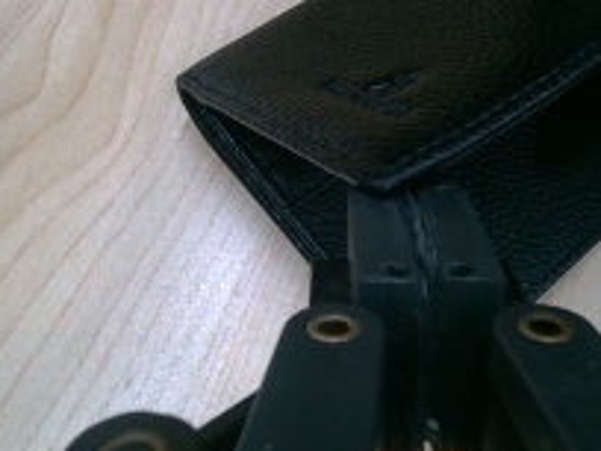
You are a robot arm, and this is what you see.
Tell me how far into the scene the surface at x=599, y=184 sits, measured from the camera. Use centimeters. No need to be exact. Roughly 17 centimetres.
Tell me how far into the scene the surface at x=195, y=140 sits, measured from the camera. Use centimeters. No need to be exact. Roughly 17 centimetres.
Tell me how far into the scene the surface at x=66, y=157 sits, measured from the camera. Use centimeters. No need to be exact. Roughly 17 centimetres.
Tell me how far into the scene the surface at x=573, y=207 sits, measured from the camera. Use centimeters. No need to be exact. Roughly 16 centimetres.
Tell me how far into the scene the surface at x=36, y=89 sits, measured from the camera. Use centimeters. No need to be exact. Roughly 18 centimetres.
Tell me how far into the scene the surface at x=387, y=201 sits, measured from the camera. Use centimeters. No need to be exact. Roughly 9 centimetres.
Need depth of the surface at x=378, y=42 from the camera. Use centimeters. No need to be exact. Roughly 13 centimetres.
